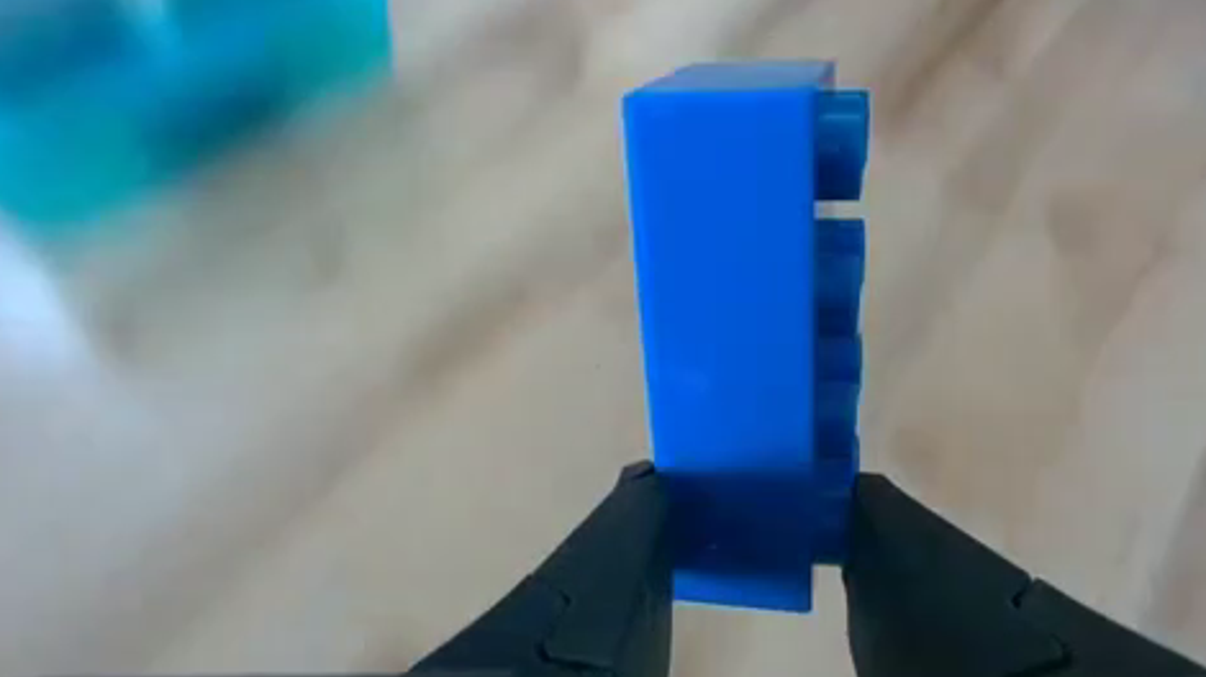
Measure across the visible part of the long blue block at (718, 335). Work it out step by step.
Real span ~ 2.4 cm
Opposite edges: (642, 335), (858, 335)
Apparent span = 858 - 642 = 216 px
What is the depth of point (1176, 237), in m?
0.333
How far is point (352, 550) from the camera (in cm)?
24.7
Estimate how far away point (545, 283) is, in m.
0.303
